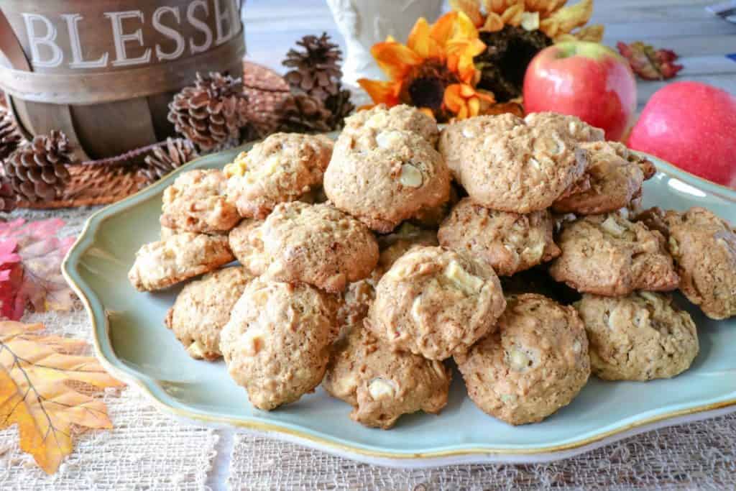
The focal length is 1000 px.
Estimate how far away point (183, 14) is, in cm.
61.4
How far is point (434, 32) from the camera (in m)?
0.654
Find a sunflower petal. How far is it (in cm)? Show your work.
Pixel: (394, 58)
Opposite edges: (370, 51), (418, 64)
Span in the image = sqrt((418 - 370)^2 + (64 - 51)^2) = 50 px
Actual span: about 3.3 cm
Depth = focal length * actual span / span in the image = 1000 * 3.3 / 50 = 66.0 cm
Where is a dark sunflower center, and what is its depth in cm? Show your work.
Pixel: (508, 60)
Opposite edges: (489, 90), (525, 30)
Span in the image = sqrt((525 - 489)^2 + (90 - 30)^2) = 70 px
Actual span: about 4.9 cm
Depth = focal length * actual span / span in the image = 1000 * 4.9 / 70 = 70.0 cm
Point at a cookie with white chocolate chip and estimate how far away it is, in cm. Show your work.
Pixel: (307, 246)
Opposite edges: (230, 238), (376, 252)
Span in the image = sqrt((376 - 230)^2 + (252 - 238)^2) = 147 px
Actual span: about 6.7 cm
Depth = focal length * actual span / span in the image = 1000 * 6.7 / 147 = 45.6 cm
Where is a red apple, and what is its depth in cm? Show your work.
Pixel: (583, 85)
Opposite edges: (527, 67), (636, 104)
Span in the image = sqrt((636 - 527)^2 + (104 - 67)^2) = 115 px
Actual span: about 7.6 cm
Depth = focal length * actual span / span in the image = 1000 * 7.6 / 115 = 66.1 cm
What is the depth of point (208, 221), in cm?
49.7
